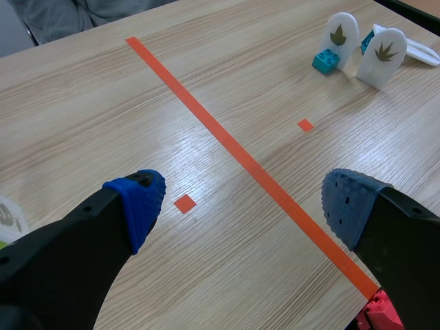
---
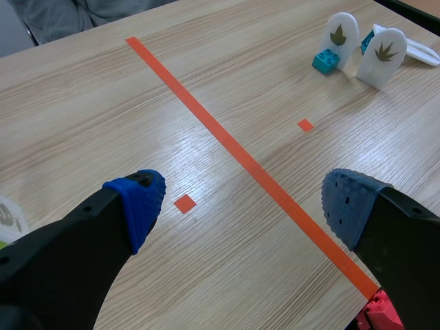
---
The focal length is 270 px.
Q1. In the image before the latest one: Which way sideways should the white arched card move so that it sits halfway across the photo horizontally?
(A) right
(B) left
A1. B

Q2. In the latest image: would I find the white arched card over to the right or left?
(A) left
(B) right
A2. B

